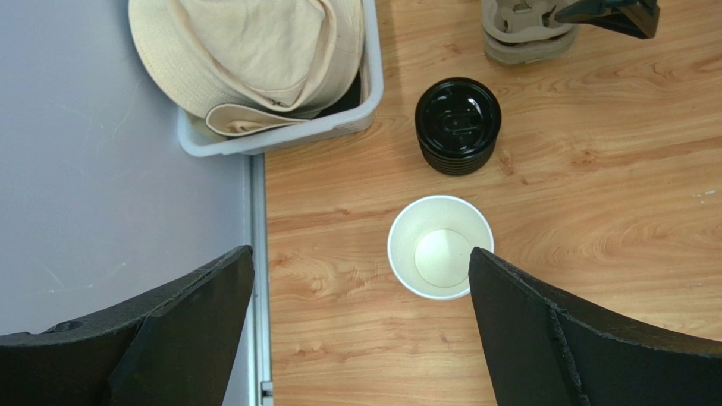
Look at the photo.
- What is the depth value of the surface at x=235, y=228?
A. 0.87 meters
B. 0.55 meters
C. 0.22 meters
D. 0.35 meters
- B.
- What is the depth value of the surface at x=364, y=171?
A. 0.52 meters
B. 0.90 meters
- A.
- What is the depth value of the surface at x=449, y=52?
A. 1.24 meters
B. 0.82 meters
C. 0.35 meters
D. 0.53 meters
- D.
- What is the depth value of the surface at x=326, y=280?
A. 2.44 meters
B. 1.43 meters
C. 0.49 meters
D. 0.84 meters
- C.
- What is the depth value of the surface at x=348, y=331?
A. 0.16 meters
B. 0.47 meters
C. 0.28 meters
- B.
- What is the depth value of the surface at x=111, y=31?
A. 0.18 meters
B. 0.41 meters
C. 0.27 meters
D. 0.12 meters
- B.
